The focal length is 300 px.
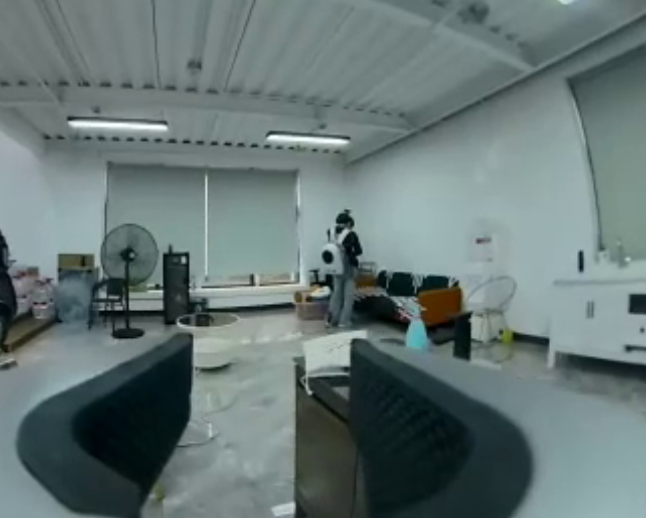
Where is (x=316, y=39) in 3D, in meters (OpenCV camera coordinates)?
(0.010, -1.813, 2.133)

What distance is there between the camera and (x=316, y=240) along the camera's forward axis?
18.831ft

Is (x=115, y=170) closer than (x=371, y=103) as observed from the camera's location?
No

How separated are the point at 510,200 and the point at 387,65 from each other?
6.369ft

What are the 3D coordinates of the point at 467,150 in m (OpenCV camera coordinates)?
(1.828, -1.265, 3.514)

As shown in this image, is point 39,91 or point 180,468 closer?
point 180,468

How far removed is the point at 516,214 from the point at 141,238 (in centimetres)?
432.4

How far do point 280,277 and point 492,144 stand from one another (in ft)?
13.054

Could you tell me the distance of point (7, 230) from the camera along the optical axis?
3311mm

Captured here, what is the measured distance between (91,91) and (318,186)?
4.168 meters

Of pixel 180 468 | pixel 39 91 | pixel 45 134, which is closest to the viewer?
pixel 180 468

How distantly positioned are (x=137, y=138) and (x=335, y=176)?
3692 mm

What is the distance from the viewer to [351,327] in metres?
4.180

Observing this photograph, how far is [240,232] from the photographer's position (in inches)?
205.39

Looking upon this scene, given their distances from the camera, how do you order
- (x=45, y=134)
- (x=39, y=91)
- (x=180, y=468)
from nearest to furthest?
(x=180, y=468) → (x=39, y=91) → (x=45, y=134)

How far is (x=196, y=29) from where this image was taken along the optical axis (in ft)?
5.861

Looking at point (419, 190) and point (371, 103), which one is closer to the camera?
point (371, 103)

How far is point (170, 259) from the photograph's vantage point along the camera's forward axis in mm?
3994

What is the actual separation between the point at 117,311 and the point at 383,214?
455.4 centimetres

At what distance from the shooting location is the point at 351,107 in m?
3.611

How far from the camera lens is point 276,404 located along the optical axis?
218.9cm

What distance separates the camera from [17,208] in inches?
132.71

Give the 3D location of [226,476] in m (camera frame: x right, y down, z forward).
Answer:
(-0.434, 1.120, 1.379)
